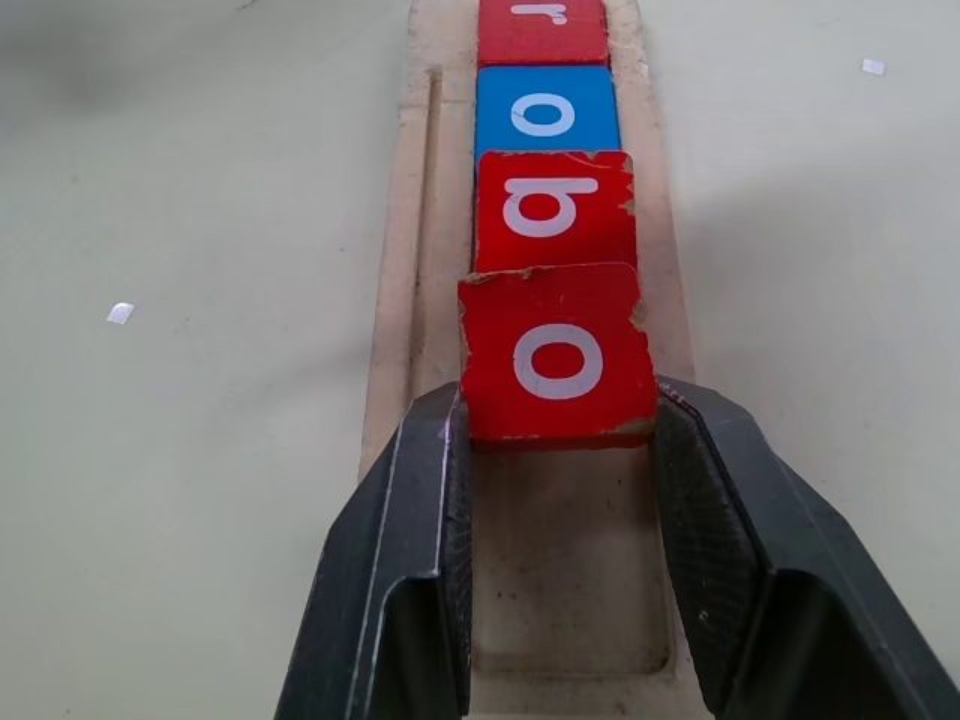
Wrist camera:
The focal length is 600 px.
Distance to the camera of the blue block @ (528, 104), compared with the wooden tray @ (578, 633): farther.
Measured along the camera's axes, the move that sends the red tile @ (558, 375) to where the wooden tray @ (578, 633) is comes to 0.3 cm to the right, 3.9 cm down and 0.3 cm back.
